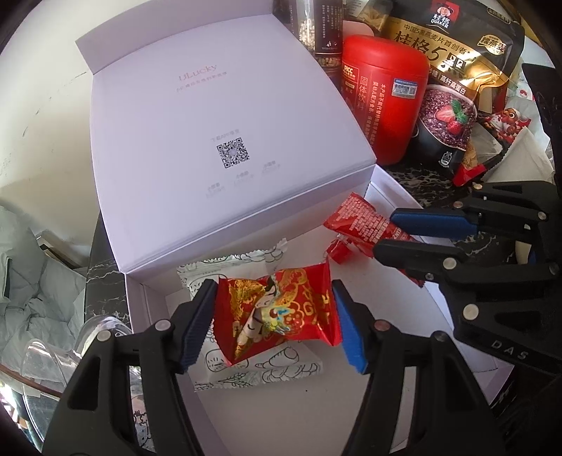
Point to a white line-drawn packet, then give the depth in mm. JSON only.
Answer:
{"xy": [246, 372], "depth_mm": 118}

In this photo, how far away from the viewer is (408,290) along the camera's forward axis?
0.155 m

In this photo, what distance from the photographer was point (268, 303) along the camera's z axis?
0.107 m

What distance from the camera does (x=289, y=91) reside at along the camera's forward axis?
6.08 inches

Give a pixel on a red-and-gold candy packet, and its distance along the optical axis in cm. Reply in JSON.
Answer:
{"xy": [278, 316], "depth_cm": 10.0}

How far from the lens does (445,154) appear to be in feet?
0.690

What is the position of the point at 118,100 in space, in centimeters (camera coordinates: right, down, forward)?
(-14.0, -11.2, 13.1)

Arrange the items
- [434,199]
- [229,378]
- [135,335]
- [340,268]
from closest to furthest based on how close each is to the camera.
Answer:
1. [135,335]
2. [229,378]
3. [340,268]
4. [434,199]

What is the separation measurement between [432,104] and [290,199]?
0.241m

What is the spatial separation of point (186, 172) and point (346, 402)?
204 mm

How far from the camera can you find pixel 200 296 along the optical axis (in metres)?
0.093

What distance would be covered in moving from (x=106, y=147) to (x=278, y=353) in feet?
0.645

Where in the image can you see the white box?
(309, 414)

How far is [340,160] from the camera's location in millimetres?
156

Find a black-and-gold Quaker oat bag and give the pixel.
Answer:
(453,81)

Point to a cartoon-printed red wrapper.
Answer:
[506,126]

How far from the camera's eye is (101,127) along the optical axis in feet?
0.418

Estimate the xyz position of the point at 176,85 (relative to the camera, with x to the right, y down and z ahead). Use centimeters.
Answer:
(-8.3, -11.8, 14.1)

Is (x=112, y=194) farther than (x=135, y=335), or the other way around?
(x=112, y=194)

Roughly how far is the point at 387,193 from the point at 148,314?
21.4 centimetres

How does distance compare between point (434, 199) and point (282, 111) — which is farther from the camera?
point (434, 199)

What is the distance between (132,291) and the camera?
12.4 cm
